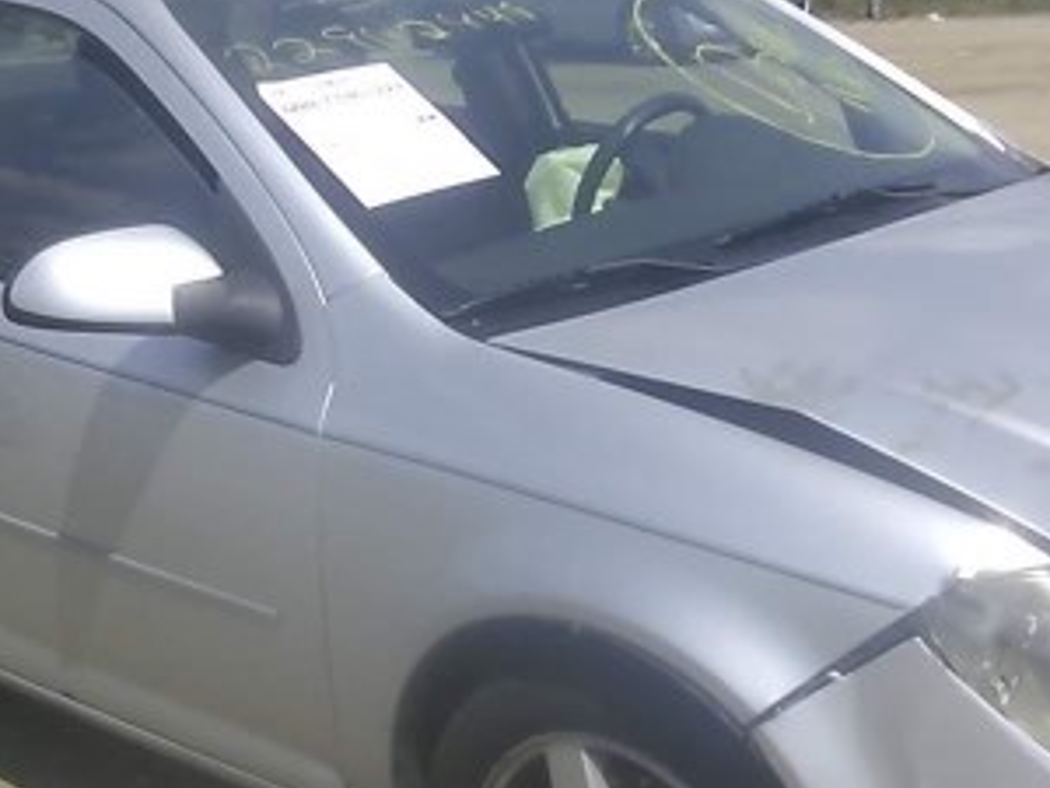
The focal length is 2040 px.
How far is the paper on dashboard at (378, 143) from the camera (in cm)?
327.9
